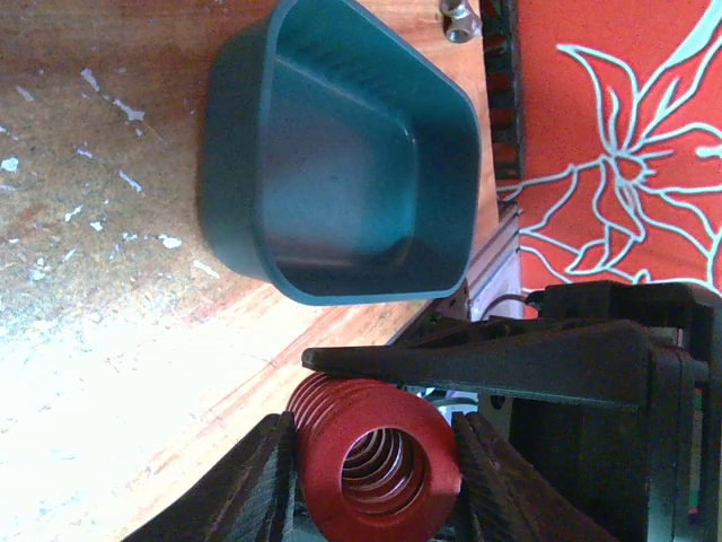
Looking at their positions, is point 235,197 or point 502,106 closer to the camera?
point 235,197

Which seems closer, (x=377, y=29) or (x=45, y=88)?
(x=45, y=88)

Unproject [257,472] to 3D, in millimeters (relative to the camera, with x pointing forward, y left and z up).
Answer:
(67, 17, -30)

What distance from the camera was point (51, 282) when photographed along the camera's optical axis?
190mm

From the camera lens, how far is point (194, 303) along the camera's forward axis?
0.817 ft

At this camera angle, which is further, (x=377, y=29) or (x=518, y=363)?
(x=377, y=29)

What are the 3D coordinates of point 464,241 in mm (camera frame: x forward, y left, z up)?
(389, -84, 31)

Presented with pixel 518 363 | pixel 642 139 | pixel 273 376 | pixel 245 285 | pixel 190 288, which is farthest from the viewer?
pixel 642 139

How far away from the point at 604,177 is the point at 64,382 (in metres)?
0.648

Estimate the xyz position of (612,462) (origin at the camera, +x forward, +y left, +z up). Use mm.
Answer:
(108, -60, -46)

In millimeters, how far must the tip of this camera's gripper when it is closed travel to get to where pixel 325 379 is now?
16

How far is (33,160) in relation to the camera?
0.594ft

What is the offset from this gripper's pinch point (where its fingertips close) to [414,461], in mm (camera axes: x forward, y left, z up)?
(-9, -8, -3)

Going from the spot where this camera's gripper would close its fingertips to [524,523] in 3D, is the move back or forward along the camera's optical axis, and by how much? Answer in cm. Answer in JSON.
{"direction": "back", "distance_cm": 4.3}

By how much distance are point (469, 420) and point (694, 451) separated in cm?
6.9

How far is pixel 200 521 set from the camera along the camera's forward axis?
54 mm

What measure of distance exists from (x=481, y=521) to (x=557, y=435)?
7.3cm

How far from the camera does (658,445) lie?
0.334 feet

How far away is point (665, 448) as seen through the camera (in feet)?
0.337

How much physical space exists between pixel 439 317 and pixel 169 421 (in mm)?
310

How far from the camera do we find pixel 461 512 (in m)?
0.082

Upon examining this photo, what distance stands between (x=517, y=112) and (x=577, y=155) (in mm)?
105

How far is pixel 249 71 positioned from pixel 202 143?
0.059m

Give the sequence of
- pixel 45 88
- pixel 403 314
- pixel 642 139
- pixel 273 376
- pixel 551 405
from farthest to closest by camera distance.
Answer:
pixel 642 139
pixel 403 314
pixel 273 376
pixel 45 88
pixel 551 405

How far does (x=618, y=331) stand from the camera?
0.340ft

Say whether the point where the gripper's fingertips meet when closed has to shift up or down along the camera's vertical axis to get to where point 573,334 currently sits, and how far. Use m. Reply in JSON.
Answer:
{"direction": "up", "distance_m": 0.020}

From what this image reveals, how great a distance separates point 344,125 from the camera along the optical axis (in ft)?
1.088
